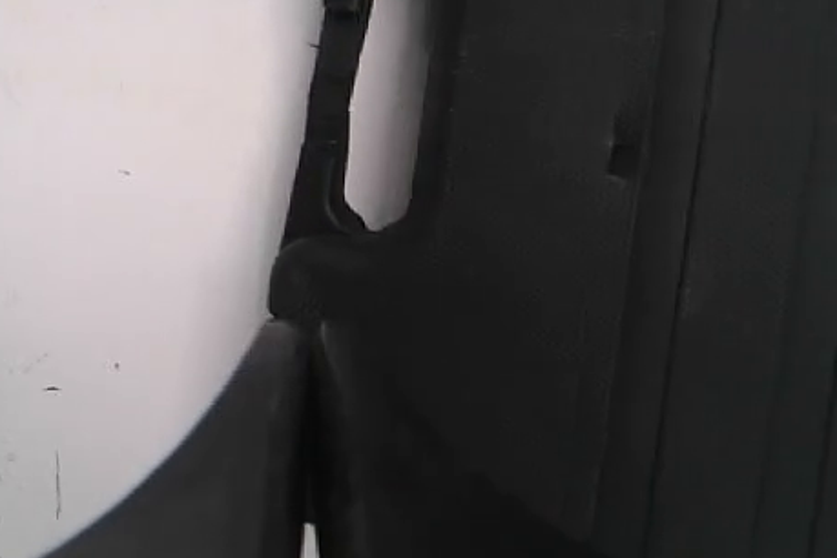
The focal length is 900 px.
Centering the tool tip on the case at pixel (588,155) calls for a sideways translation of 8.0 centimeters to the right.
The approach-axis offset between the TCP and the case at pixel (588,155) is 13.1 centimeters.
